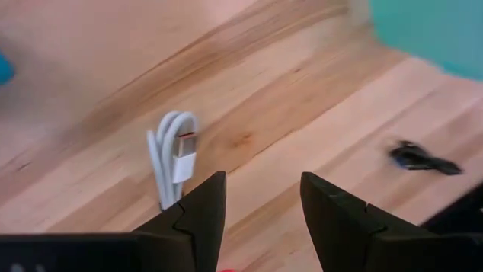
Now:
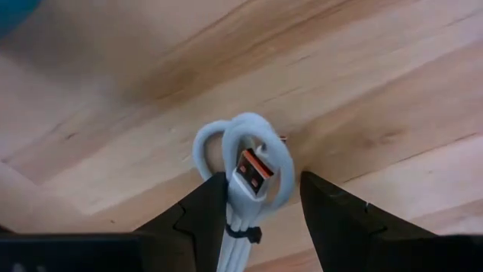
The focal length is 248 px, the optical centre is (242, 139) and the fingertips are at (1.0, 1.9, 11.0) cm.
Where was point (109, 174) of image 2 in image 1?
[55, 194]
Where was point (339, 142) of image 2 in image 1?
[218, 145]
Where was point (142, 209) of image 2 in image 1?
[85, 220]
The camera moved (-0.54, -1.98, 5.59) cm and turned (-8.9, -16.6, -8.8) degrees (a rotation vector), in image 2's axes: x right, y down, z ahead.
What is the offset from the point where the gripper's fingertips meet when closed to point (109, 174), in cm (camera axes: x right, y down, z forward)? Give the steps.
Same point in image 1: (55, 194)
Lens distortion: small
Without the rotation = (55, 194) rotated by (8.9, 16.6, 8.8) degrees = (149, 130)
Disparity in y = 130 - 174 = -44 px
Pixels from centre = 130 - 139 = -9 px
Depth = (focal length * move down - pixels from centre * move ahead) / disparity = (248 * (-1.98) - (-9) * 5.59) / (-44) = (-491.04 - (-50.31)) / (-44) = -440.73 / (-44) = 10.0 cm
Right of the camera = (x - centre x) * depth / focal length = (109 - 242) * 10.0 / 248 = -5.4 cm
Down from the camera = (y - centre y) * depth / focal length = (174 - 139) * 10.0 / 248 = 1.4 cm
Offset = (right, down, depth) - fingertips = (-5.4, 1.4, 10.0) - (1.0, 1.9, 11.0) = (-6.4, -0.5, -1.0) cm
Between the fingers? no
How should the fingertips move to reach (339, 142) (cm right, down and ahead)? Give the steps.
Same point in image 1: (218, 145)
Lens distortion: small
Without the rotation = (218, 145) rotated by (8.9, 16.6, 8.8) degrees = (293, 108)
Disparity in x = 293 - 339 = -46 px
Pixels from centre = 293 - 242 = 51 px
Depth = (focal length * move right - pixels from centre * move ahead) / disparity = (248 * (-0.54) - 51 * 5.59) / (-46) = (-133.92 - 285.09) / (-46) = -419.01 / (-46) = 9.1 cm
Right of the camera = (x - centre x) * depth / focal length = (339 - 242) * 9.1 / 248 = 3.6 cm
Down from the camera = (y - centre y) * depth / focal length = (142 - 139) * 9.1 / 248 = 0.1 cm
Offset = (right, down, depth) - fingertips = (3.6, 0.1, 9.1) - (1.0, 1.9, 11.0) = (2.6, -1.8, -1.9) cm
Between the fingers? no
